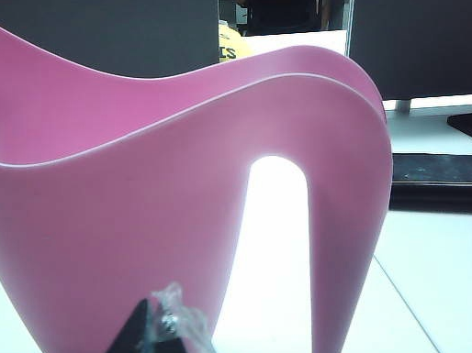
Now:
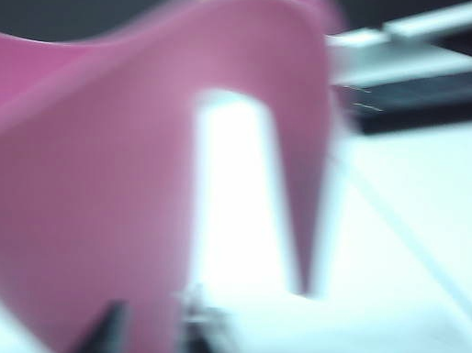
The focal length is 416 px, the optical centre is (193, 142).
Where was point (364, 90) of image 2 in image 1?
hidden
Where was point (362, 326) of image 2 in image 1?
out of view
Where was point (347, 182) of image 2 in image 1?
hidden
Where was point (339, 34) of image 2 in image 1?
hidden
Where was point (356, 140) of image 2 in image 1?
hidden
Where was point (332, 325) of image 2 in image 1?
out of view
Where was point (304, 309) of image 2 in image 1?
out of view
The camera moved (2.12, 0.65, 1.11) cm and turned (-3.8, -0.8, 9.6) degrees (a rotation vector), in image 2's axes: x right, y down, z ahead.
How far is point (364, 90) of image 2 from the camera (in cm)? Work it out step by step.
Same point in image 1: hidden, so can't triangulate
Depth by eye: about 45.8 cm
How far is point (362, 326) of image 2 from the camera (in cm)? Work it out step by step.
Same point in image 1: out of view, so can't triangulate
Depth by eye: about 24.8 cm
